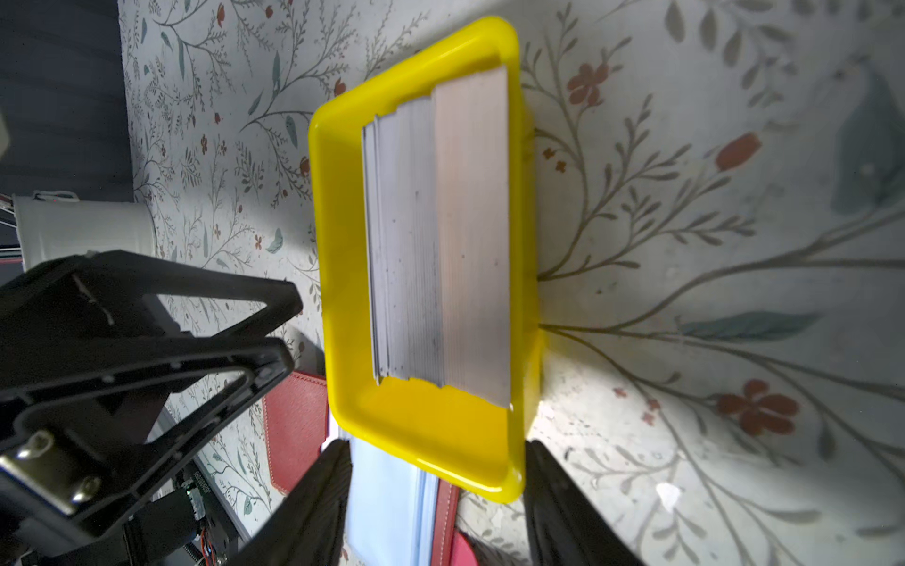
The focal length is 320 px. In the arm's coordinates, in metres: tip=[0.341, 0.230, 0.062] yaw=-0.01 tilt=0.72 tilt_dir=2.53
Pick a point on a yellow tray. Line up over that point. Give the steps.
Yellow tray: at (413, 427)
Spot straight below the gripper: (512, 396)
Gap right in the image ~ -0.027 m
Gap up in the image ~ -0.007 m
Image right, in the arm's axes = (cos(yaw), sin(yaw)) = (cos(-0.01), sin(-0.01)) = (1.000, -0.010)
Image up, in the arm's axes = (-sin(yaw), cos(yaw)) = (0.010, 1.000)
Move = gap right * image right + gap up * image up = -0.027 * (1.000, -0.010) + (-0.007) * (0.010, 1.000) = (-0.027, -0.007) m
New position = tip + move = (0.341, 0.230) + (-0.027, -0.007) = (0.314, 0.223) m
Length of the move = sqrt((-0.027)**2 + (-0.007)**2) = 0.028 m
Lined up before moving (within 0.02 m)? 0.028 >= 0.02, so no
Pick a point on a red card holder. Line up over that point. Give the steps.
Red card holder: at (297, 399)
Spot straight below the gripper: (512, 396)
Gap right in the image ~ -0.149 m
Gap up in the image ~ -0.037 m
Image right, in the arm's axes = (cos(yaw), sin(yaw)) = (cos(-0.01), sin(-0.01)) = (1.000, -0.010)
Image up, in the arm's axes = (-sin(yaw), cos(yaw)) = (0.010, 1.000)
Move = gap right * image right + gap up * image up = -0.149 * (1.000, -0.010) + (-0.037) * (0.010, 1.000) = (-0.149, -0.036) m
New position = tip + move = (0.341, 0.230) + (-0.149, -0.036) = (0.192, 0.194) m
Length of the move = sqrt((-0.149)**2 + (-0.036)**2) = 0.153 m
Lined up before moving (within 0.02 m)? 0.153 >= 0.02, so no
